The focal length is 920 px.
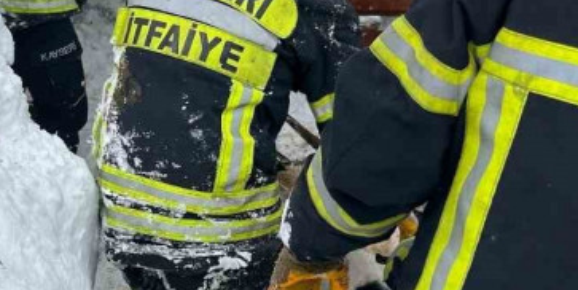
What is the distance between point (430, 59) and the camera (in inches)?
58.9

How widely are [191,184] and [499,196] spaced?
136cm

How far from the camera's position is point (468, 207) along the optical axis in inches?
59.4

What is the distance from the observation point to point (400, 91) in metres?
1.54

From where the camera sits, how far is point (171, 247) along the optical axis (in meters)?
2.77

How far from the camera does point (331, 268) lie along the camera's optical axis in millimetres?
2098

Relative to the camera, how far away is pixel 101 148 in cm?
283

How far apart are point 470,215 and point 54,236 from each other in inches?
58.6

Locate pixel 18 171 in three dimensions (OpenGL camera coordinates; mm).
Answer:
(-790, -79, -2635)

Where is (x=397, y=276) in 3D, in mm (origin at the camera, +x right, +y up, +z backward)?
(211, -258, -1892)

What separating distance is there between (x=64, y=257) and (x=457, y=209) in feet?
4.75

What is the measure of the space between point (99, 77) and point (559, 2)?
13.4 feet

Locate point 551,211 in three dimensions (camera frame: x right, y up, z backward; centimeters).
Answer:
(38, -9, -142)

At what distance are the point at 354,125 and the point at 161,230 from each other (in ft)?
4.19

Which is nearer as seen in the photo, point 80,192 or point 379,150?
point 379,150

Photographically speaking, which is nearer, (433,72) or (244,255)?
(433,72)

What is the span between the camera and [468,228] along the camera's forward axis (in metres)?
1.51

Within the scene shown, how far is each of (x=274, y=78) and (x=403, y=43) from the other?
1.16 metres

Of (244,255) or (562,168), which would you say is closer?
(562,168)

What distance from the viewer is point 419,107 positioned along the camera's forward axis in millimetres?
1527

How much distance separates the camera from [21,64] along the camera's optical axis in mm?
4149
